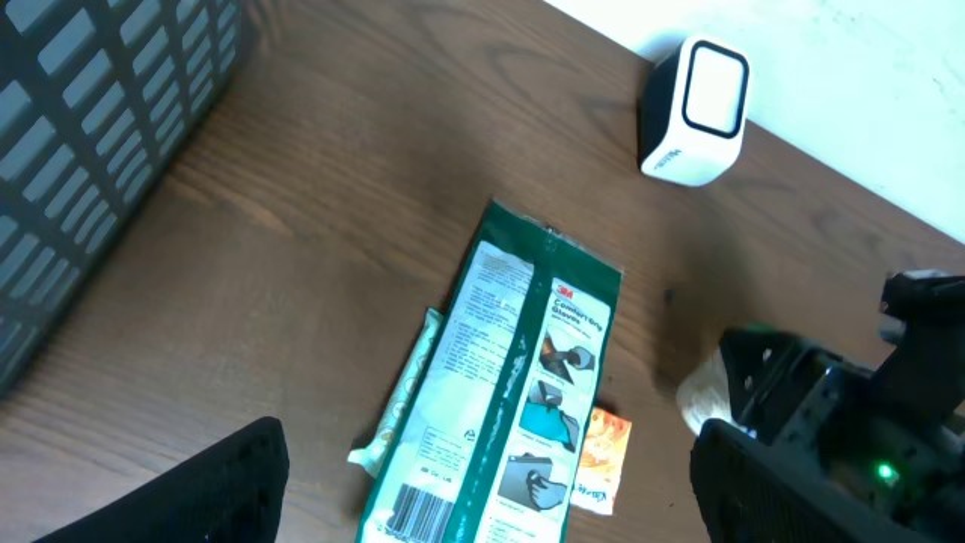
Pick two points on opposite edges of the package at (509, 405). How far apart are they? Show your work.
Physical size ≈ 13.0 cm
Edge pixels: (426, 371), (584, 435)
Apparent size = √((584 − 426)² + (435 − 371)²) = 170 px
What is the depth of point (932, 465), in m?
0.22
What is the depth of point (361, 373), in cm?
36.2
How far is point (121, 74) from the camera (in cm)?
21.5
